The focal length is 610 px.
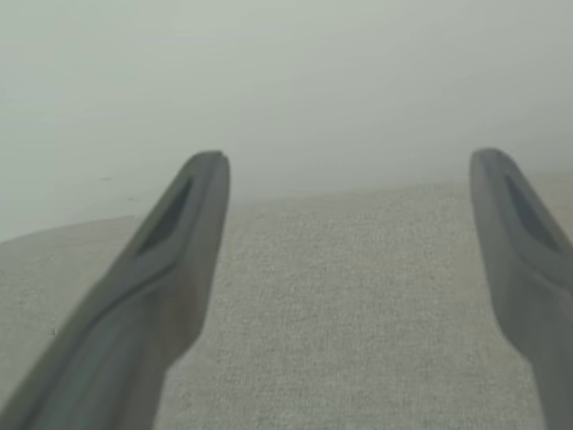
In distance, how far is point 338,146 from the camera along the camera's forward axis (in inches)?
24.98

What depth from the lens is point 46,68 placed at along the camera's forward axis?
646 millimetres

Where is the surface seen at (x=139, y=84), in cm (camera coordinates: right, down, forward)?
(-15.1, -13.5, 63.7)

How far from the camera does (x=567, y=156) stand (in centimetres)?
59.2

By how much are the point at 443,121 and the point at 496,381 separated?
37.0 centimetres

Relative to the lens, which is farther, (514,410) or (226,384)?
(226,384)

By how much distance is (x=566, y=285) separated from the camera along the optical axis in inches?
2.83

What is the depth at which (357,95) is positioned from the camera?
1.963 feet

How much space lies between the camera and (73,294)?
1.365 ft

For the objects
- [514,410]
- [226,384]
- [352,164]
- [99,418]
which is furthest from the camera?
[352,164]

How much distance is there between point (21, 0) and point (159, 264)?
618mm

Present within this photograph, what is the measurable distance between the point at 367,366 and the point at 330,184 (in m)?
0.38

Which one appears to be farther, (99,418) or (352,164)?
(352,164)

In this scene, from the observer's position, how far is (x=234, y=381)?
0.31 metres

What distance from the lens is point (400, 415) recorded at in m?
0.27

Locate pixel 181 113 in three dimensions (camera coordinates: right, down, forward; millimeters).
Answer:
(-110, -107, 647)

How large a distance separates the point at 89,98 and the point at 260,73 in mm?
186

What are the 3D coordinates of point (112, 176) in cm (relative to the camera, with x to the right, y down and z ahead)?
(-19.2, -4.5, 70.7)

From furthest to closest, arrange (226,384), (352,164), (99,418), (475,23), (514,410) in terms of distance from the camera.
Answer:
1. (352,164)
2. (475,23)
3. (226,384)
4. (514,410)
5. (99,418)

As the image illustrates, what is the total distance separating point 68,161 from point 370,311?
486 millimetres

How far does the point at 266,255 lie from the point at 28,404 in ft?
1.09

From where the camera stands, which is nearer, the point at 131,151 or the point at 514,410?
the point at 514,410

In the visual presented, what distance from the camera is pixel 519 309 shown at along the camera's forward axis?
79 millimetres
